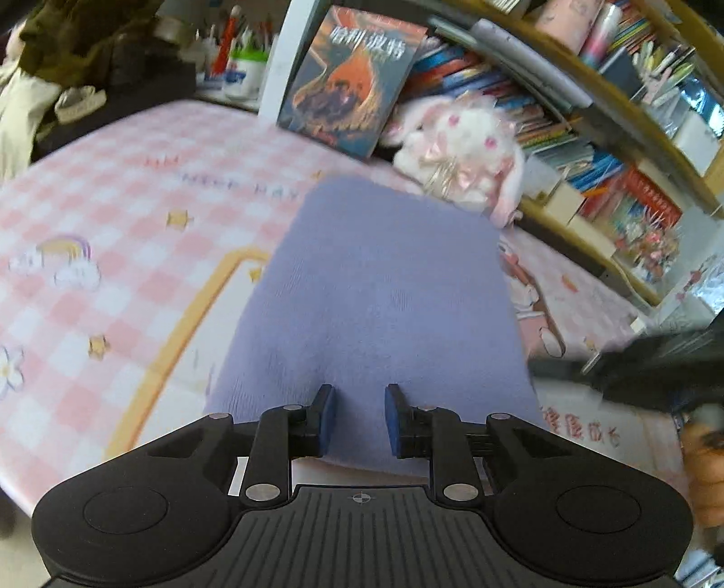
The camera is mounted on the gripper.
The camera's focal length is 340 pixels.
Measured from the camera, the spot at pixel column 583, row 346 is 0.36 m away.
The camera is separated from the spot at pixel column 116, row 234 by 0.22 m.
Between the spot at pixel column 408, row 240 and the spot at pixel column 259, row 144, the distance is 0.31 m.
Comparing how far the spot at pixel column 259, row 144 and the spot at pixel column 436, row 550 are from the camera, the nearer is the spot at pixel column 436, row 550.
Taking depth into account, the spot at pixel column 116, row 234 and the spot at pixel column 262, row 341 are 0.19 m apart.
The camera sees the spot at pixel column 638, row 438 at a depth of 0.28 m.
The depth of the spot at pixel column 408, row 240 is 0.24 m.
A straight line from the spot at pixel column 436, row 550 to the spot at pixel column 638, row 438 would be 0.41 m long.
